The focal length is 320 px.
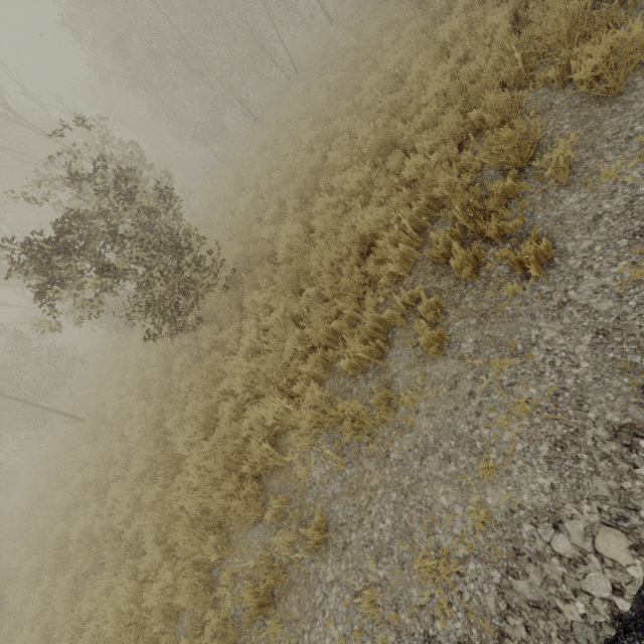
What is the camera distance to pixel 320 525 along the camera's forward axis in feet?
11.5

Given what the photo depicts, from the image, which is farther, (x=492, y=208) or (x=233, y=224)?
(x=233, y=224)

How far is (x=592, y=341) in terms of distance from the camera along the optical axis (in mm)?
2689

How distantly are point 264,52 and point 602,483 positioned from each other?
74.5ft

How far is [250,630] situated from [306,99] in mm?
15815

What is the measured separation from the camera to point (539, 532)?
233cm

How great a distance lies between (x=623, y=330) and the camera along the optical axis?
2.58 metres

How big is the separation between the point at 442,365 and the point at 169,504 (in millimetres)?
5102

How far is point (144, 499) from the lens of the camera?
247 inches

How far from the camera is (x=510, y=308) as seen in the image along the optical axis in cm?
331

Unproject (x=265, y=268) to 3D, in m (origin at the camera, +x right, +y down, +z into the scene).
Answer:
(-1.37, -1.29, 7.74)

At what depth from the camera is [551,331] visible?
2938 millimetres

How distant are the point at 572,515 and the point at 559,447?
18.2 inches

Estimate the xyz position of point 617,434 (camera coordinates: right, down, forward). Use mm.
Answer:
(2114, 803, 2305)

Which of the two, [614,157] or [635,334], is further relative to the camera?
[614,157]

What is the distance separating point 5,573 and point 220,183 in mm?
16925

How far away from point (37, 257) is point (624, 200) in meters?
8.34

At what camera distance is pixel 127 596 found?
4902 mm

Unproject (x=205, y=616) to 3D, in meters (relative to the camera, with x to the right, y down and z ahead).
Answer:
(-1.39, 3.52, 3.85)

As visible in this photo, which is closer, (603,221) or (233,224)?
(603,221)

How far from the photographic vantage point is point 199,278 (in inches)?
305

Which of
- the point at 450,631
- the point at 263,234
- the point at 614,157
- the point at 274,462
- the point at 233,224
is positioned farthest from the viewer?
the point at 233,224

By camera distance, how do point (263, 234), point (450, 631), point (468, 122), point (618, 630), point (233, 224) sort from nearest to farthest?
point (618, 630) → point (450, 631) → point (468, 122) → point (263, 234) → point (233, 224)
